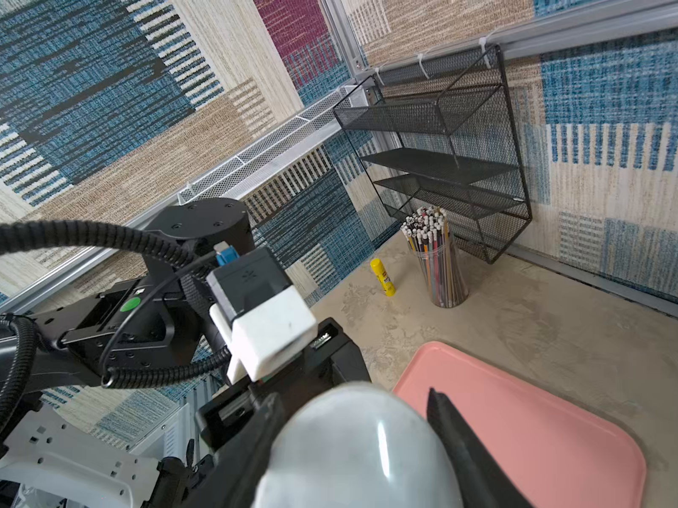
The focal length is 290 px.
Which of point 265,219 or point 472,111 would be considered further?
point 265,219

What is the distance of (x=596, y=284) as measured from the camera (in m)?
0.471

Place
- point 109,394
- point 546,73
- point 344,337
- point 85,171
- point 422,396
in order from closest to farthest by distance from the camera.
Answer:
point 344,337 → point 546,73 → point 422,396 → point 85,171 → point 109,394

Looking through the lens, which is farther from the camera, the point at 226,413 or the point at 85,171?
the point at 85,171

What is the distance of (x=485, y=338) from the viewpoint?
0.492 m

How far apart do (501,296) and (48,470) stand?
2.266 ft

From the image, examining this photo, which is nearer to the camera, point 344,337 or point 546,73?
point 344,337

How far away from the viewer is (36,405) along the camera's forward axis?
357mm

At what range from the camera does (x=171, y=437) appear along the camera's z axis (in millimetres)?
702

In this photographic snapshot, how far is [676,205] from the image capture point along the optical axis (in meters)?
0.342

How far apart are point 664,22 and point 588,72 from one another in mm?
114

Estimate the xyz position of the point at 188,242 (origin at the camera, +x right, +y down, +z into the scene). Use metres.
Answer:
(-0.099, -0.007, 0.196)

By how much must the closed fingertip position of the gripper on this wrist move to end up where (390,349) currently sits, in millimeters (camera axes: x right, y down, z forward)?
(99, 131, 480)

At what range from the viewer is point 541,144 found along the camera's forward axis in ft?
1.466

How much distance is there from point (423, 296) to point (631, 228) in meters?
0.361

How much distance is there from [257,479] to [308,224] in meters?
0.727

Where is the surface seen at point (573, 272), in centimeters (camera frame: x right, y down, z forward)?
(43.7, 3.2, 50.2)

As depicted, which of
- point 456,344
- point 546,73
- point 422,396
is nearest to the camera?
point 546,73

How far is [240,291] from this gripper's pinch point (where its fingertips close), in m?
0.074

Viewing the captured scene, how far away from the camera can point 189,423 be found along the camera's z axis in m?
0.705

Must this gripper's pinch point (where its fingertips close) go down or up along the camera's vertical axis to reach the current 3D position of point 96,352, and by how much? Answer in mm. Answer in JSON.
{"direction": "down", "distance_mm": 24}

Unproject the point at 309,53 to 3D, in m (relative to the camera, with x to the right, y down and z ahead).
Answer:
(-0.066, -0.428, 0.654)

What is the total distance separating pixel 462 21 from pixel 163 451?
3.274 feet

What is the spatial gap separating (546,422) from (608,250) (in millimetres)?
288

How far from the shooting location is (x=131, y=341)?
224mm

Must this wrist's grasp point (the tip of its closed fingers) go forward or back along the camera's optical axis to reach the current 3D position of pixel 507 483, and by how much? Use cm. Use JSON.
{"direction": "back", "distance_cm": 3.6}

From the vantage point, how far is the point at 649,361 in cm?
36.1
